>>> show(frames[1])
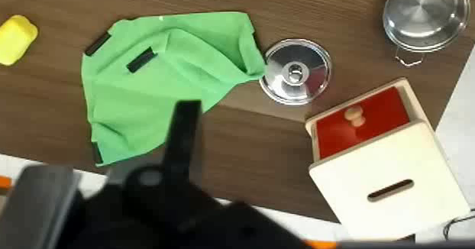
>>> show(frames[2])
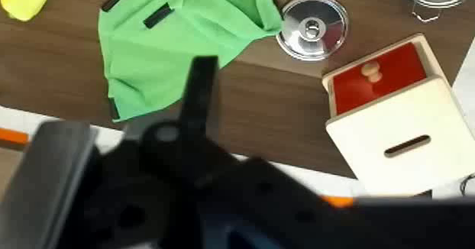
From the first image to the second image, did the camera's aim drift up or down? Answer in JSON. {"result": "down"}
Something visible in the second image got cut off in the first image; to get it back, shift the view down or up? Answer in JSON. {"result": "down"}
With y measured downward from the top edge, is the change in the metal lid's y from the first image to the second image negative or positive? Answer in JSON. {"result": "negative"}
